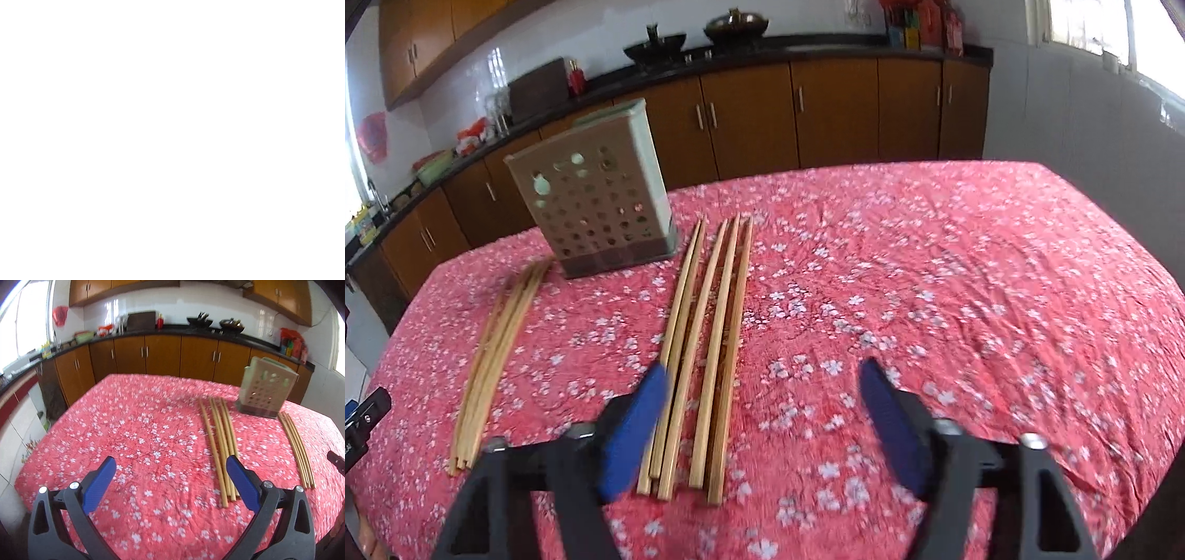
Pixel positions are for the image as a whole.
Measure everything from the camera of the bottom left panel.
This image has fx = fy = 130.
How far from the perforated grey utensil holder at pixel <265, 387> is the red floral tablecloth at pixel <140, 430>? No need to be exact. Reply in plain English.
From the red floral tablecloth at pixel <140, 430> to the perforated grey utensil holder at pixel <265, 387> it is 1 foot.

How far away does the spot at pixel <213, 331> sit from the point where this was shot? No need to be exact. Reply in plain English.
The scene depth at the spot at pixel <213, 331> is 4 feet.

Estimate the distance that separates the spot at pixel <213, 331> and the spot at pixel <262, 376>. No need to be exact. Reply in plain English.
The distance from the spot at pixel <213, 331> to the spot at pixel <262, 376> is 5 feet.

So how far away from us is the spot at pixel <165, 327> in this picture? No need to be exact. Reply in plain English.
Looking through the camera, the spot at pixel <165, 327> is about 5 feet away.

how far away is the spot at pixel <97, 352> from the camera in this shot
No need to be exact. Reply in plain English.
Seen from the camera, the spot at pixel <97, 352> lies at a depth of 4 feet.

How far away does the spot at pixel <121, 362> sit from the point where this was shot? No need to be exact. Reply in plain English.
Seen from the camera, the spot at pixel <121, 362> lies at a depth of 5 feet.

